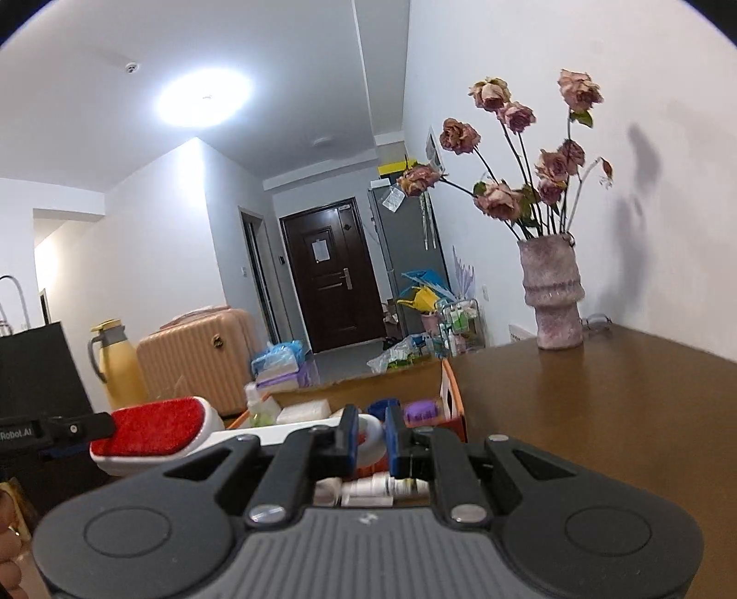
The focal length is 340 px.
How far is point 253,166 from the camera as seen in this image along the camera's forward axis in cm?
391.2

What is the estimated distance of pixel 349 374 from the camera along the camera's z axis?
3.82 metres

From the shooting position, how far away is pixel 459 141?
530 mm

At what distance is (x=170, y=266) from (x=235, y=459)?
3.40 meters

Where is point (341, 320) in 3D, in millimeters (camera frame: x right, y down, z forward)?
(-441, -177, 5104)

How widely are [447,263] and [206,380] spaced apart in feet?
8.72

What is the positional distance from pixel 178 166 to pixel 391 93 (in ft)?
7.07

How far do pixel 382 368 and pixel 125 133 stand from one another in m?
3.15

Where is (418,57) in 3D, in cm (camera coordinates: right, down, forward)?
(31.8, -183.0, 171.2)

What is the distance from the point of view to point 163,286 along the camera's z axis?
2.85 meters

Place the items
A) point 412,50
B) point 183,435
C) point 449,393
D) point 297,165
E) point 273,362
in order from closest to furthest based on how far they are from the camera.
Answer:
point 183,435 → point 449,393 → point 273,362 → point 412,50 → point 297,165

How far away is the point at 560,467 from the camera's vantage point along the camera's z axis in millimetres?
69

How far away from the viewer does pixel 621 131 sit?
0.46m

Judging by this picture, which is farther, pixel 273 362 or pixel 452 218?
pixel 452 218

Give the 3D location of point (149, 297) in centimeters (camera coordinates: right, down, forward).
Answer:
(-219.3, -35.1, 287.4)

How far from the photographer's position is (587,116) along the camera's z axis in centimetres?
43.2

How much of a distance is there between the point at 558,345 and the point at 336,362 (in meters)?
3.92

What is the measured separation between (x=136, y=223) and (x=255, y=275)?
1586 mm

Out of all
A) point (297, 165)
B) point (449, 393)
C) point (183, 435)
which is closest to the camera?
point (183, 435)

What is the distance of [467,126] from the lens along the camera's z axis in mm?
517

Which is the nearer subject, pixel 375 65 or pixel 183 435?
pixel 183 435

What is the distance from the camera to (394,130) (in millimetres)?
3473

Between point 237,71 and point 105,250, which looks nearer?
point 237,71
